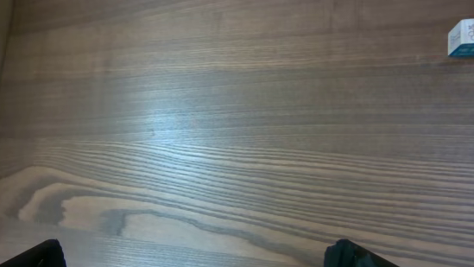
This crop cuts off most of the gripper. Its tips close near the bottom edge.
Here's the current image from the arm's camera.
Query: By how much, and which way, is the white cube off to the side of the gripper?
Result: Best guess: 303 mm to the right.
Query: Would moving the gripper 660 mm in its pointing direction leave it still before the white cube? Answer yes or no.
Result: No
